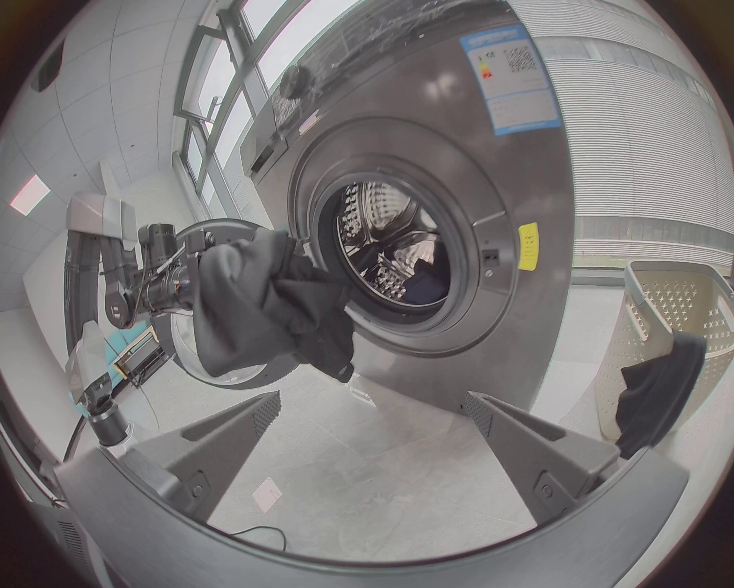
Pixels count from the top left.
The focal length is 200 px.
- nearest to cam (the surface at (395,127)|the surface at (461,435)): The surface at (395,127).
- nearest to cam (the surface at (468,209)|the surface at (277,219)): The surface at (468,209).
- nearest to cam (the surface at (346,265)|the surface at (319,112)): The surface at (319,112).
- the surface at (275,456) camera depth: 50.8 cm.
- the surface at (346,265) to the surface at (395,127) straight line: 33.3 cm.
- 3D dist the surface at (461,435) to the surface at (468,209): 52.4 cm.
